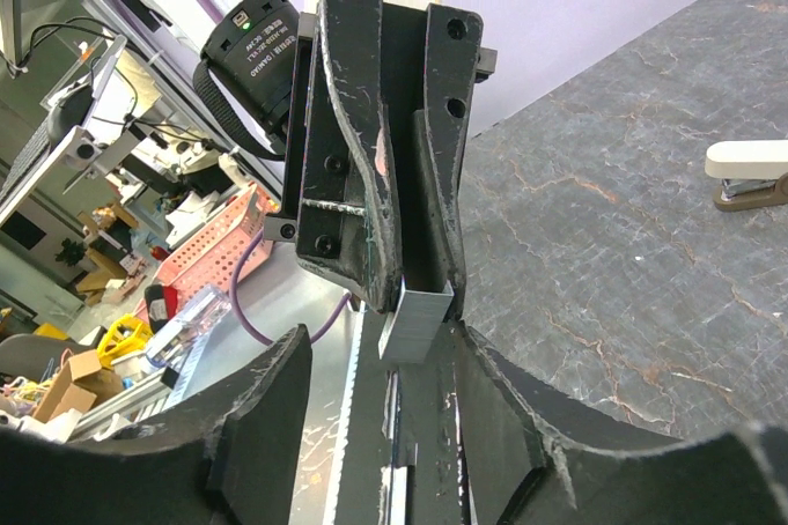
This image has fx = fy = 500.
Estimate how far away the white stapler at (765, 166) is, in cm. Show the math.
Physical span: about 4.4 cm
Endpoints: (765, 140), (767, 205)
Span in pixels = sqrt((767 - 765)^2 + (205 - 140)^2) = 65 px
Depth = focal length * physical span / span in pixels = 500 * 4.4 / 65 = 33.8 cm
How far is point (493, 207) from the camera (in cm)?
56.0
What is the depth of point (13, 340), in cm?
289.0
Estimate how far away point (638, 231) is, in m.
0.401
